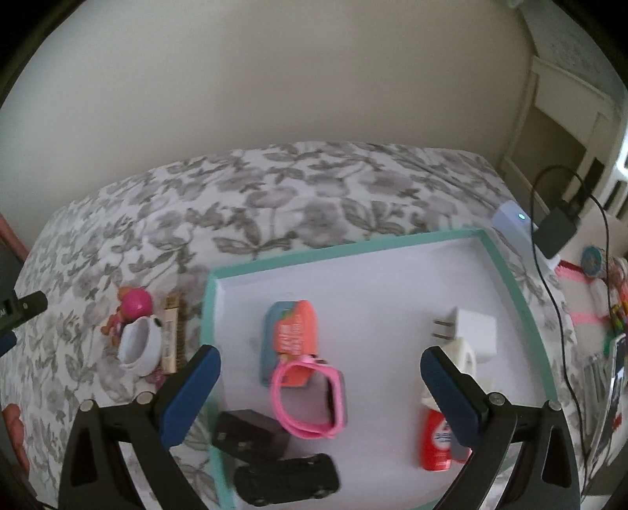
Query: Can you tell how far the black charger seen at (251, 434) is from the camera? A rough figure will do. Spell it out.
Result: Five inches.
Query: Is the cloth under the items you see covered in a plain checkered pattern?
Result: No, the cloth has a grey floral and leaf pattern on white.
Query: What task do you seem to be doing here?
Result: I seem to be picking up or sorting small household items in and around a tray.
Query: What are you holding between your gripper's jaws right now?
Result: Nothing; my jaws are open and don't appear to be gripping anything.
